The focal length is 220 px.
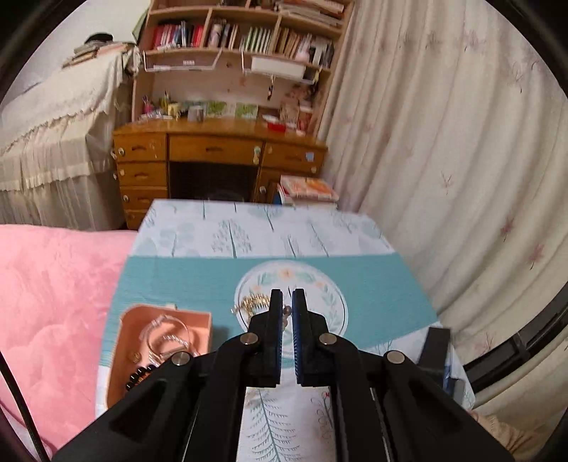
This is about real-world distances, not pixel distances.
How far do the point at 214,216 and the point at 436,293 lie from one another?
0.64 m

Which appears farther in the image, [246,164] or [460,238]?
[246,164]

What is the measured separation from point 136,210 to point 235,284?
3.629ft

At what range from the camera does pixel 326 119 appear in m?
1.14

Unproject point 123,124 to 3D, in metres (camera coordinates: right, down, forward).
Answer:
(-0.959, -0.697, 0.906)

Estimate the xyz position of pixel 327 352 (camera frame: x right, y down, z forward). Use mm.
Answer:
(17, 42, 74)

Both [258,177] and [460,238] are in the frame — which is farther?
[258,177]

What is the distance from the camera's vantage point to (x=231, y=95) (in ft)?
4.10

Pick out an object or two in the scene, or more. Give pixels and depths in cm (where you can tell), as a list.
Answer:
- pink box (121, 355): 20.1 cm
- wooden desk (213, 152): 100.6 cm
- pink blanket (53, 301)
- pearl necklace (285, 312)
- curtain (461, 177): 41.3 cm

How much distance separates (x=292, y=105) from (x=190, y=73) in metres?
0.76

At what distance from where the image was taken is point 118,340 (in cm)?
20.3

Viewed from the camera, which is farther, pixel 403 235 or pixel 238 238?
pixel 403 235

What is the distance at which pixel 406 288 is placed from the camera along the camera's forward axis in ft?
1.51

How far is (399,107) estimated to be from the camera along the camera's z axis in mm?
618

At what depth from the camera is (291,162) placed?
3.662 feet

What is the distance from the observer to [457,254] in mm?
445

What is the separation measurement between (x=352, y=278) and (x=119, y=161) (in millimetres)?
1238

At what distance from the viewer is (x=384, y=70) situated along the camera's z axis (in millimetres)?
646
